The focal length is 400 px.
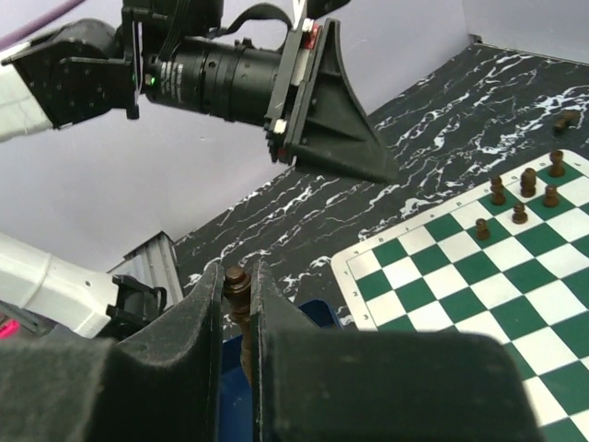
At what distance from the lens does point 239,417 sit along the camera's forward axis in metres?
0.448

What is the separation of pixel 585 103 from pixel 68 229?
842 mm

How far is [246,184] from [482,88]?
44.5cm

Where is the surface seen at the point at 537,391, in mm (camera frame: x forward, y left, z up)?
(363, -211, -149)

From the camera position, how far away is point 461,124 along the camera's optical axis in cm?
65.2

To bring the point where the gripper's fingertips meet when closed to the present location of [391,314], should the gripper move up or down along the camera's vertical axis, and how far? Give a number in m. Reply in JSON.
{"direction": "down", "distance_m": 0.088}

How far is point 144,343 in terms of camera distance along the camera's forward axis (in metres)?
0.073

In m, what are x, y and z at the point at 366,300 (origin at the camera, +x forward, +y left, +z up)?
(0.495, -0.087, -0.097)

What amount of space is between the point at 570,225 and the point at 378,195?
0.779 ft

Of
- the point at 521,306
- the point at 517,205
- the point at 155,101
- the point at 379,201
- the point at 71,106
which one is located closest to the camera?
the point at 71,106

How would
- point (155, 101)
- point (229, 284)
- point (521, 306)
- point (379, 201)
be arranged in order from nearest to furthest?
point (229, 284), point (155, 101), point (521, 306), point (379, 201)

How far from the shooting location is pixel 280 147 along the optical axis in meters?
0.294

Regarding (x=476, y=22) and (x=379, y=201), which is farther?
(x=476, y=22)

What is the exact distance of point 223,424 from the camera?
1.468ft

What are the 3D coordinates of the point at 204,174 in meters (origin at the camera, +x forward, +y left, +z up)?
(0.759, 0.174, 0.089)

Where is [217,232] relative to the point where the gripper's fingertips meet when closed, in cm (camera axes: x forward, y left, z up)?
(57.1, 12.1, -0.2)

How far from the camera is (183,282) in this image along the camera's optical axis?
2.169ft

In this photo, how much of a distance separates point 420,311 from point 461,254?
0.089 meters

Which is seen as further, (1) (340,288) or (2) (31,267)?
(1) (340,288)

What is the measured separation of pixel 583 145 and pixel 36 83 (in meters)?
0.605

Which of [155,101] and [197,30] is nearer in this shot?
[197,30]

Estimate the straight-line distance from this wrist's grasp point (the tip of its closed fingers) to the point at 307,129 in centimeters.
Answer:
17.2

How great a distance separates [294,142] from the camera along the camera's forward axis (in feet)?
0.914

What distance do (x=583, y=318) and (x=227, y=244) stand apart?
0.486m

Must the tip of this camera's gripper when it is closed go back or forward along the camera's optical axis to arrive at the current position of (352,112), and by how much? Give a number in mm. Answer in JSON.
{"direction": "forward", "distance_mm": 152}

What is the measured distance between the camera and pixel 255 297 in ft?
0.349

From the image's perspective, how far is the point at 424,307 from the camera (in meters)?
0.459
